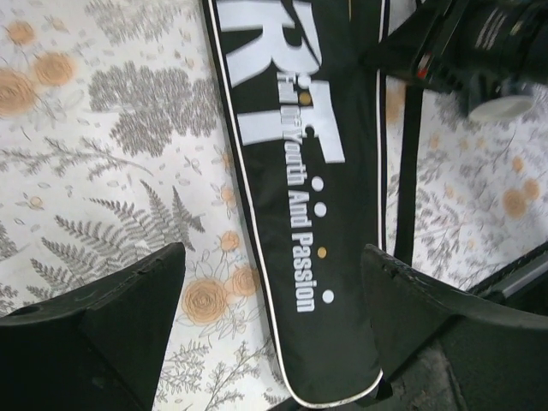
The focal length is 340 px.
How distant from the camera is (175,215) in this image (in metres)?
0.298

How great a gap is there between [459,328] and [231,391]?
272mm

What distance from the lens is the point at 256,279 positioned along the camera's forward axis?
312 mm

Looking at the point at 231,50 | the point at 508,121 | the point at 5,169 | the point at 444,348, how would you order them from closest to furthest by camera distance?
the point at 444,348, the point at 5,169, the point at 231,50, the point at 508,121

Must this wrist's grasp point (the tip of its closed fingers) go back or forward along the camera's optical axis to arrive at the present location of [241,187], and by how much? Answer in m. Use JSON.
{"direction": "forward", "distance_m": 0.156}

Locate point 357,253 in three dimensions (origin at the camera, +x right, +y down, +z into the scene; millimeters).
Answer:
(76, 42, 307)

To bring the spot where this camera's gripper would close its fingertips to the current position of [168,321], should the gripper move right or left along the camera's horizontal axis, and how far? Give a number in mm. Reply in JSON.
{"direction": "left", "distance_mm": 39}

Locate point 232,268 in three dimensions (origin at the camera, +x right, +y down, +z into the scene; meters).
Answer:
(-0.039, 0.055, 0.307)

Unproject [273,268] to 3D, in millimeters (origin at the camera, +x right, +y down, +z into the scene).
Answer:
(-1, 51, 287)

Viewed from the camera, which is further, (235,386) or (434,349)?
(235,386)

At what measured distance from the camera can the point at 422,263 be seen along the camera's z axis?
0.372 meters

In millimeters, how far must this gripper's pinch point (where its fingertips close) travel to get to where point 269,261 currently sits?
140

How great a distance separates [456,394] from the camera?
7.1 centimetres

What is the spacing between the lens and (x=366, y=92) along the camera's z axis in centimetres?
35.7

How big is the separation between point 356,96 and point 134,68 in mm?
222

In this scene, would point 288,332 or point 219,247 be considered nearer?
point 288,332

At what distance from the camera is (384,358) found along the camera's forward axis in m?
0.116

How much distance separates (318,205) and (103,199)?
0.615 feet

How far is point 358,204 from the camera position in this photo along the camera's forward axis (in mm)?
319

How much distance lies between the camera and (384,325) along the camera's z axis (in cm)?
11.5

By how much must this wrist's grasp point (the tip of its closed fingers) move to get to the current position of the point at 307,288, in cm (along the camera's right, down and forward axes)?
(3.0, 5.0, 14.2)

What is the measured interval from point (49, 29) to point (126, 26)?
0.206 ft

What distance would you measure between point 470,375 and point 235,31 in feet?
1.113

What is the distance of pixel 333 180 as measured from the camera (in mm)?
317

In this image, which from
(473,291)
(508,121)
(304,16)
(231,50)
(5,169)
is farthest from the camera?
(508,121)

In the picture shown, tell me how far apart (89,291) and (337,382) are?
263mm
